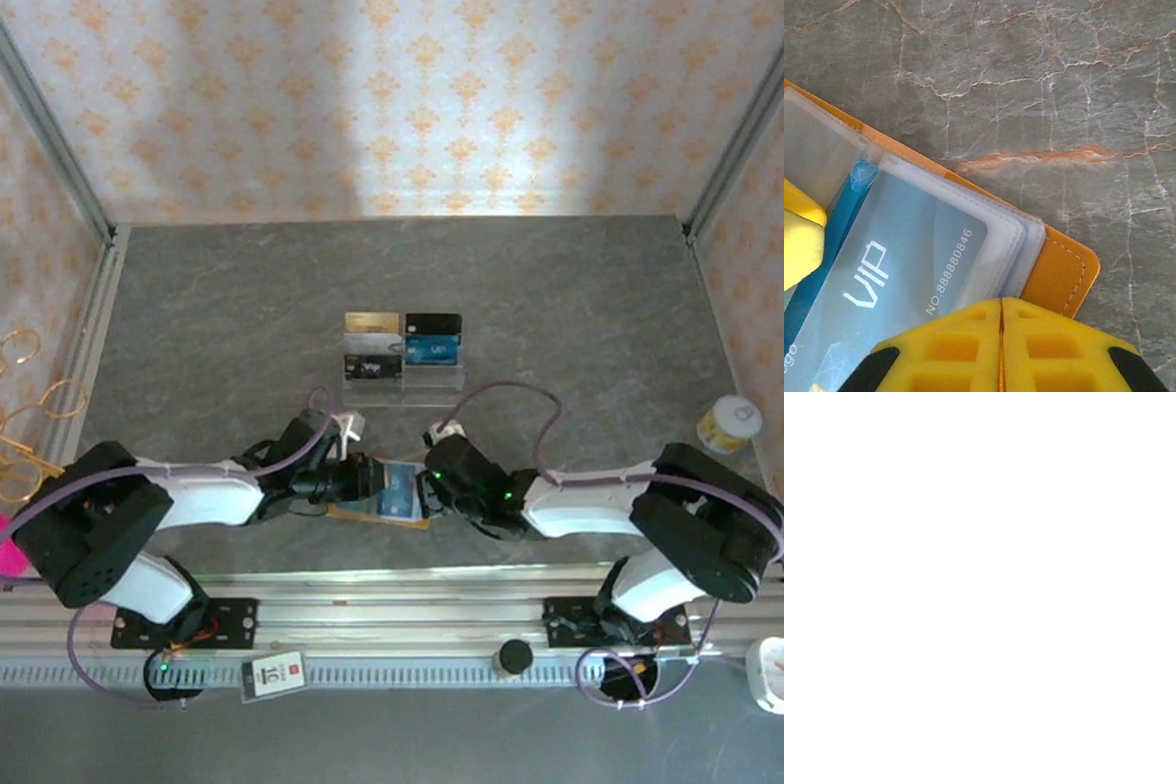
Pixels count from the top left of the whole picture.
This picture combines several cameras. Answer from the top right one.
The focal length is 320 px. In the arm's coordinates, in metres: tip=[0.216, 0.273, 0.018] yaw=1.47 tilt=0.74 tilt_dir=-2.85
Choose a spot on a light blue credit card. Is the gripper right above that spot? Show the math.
Light blue credit card: at (894, 278)
Where the gripper would land: (1009, 311)
Error right in the picture ≈ -0.033 m
Error up in the picture ≈ 0.010 m
Picture right, in the arm's axes = (cos(yaw), sin(yaw)) = (cos(1.47), sin(1.47)) = (0.101, 0.995)
Picture up, in the arm's axes = (-sin(yaw), cos(yaw)) = (-0.995, 0.101)
Move = error right × picture right + error up × picture up = -0.033 × (0.101, 0.995) + 0.010 × (-0.995, 0.101) = (-0.013, -0.032) m
Target = tip + move = (0.216, 0.273) + (-0.013, -0.032) = (0.203, 0.241) m
Distance to move = √((-0.013)² + (-0.032)²) = 0.035 m
Lined up (within 0.02 m)? 0.035 ≥ 0.02, so no
